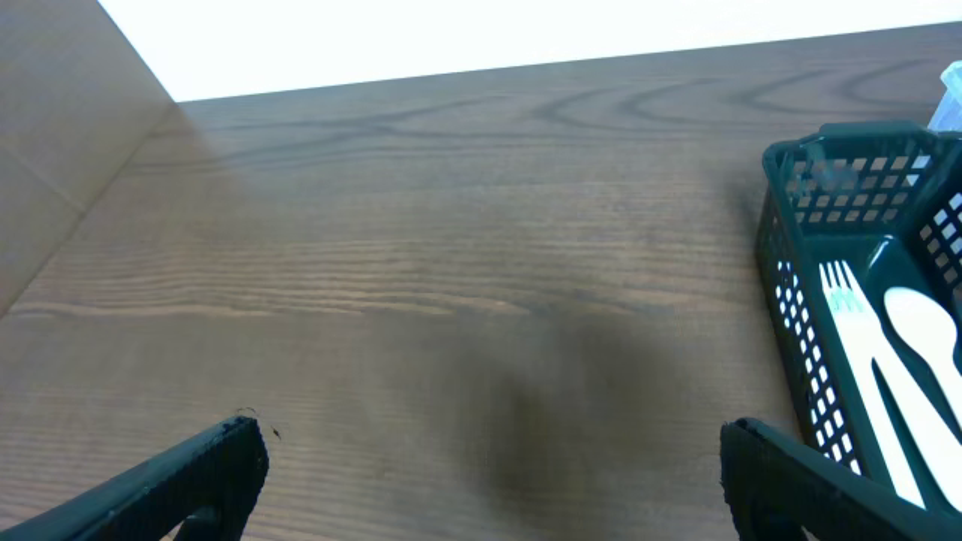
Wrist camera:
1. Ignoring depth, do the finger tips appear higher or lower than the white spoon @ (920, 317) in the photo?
lower
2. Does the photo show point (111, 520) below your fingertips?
yes
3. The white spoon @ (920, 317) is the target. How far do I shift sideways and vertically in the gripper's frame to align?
right by 286 millimeters, down by 95 millimeters
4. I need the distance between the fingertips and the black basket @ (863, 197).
approx. 374 millimeters
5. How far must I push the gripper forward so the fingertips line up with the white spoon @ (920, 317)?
approx. 201 millimeters
